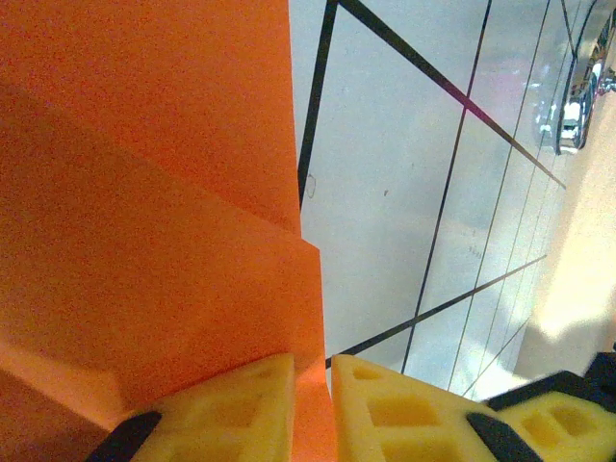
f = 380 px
(1) What is the true 3D distance from the spot at (x=405, y=114) to the paper plane @ (x=144, y=242)? In centimetres, please. Return JSON.
Solution: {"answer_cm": 9.6}
(2) how far is it the spot at (x=190, y=305) to the spot at (x=318, y=398)
In centimetres, please. Return JSON.
Solution: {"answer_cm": 5.3}
(3) Is the spot at (x=405, y=114) farther from the camera than the paper plane @ (x=144, y=242), or is it the other way around? Return JSON.
Solution: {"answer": "spot at (x=405, y=114)"}
(4) Could you check if the spot at (x=318, y=398) is closer to the camera than 5 cm? Return JSON.
Solution: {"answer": false}
(5) Which sits further from the lens, the spot at (x=415, y=368) or the spot at (x=464, y=19)? Return JSON.
Solution: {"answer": "spot at (x=415, y=368)"}
(6) What's the distance from my viewpoint to the spot at (x=551, y=321)? In centimetres, please. Return JSON.
Solution: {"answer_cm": 62.3}
(7) camera to the spot at (x=190, y=305) distance pls
In centimetres, please. Return JSON.
Solution: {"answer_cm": 6.6}
(8) In this photo, does the spot at (x=295, y=336) lie less than 20 cm from the point the shot was taken from? Return JSON.
Solution: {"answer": true}
